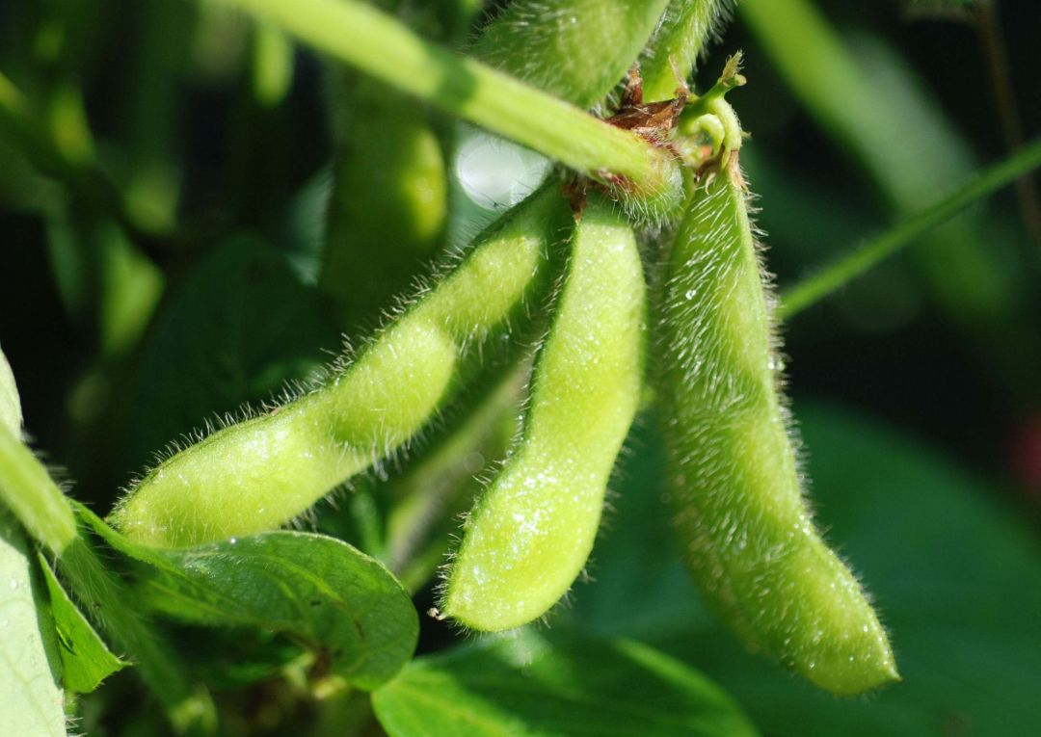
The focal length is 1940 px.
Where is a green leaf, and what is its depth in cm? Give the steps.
Location: (285, 596)
Edge pixels: (79, 509), (416, 631)
Apparent span = √((416 − 79)² + (631 − 509)²) = 358 px
Real span ≈ 3.3 cm
Depth = focal length × real span ÷ apparent span = 1940 × 3.3 ÷ 358 = 17.9 cm
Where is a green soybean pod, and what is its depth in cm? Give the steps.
Location: (749, 458)
Edge pixels: (699, 183), (815, 683)
Apparent span = √((815 − 699)² + (683 − 183)²) = 513 px
Real span ≈ 4.8 cm
Depth = focal length × real span ÷ apparent span = 1940 × 4.8 ÷ 513 = 18.2 cm
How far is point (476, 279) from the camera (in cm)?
17.5
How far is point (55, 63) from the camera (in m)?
0.236
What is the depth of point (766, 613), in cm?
18.5
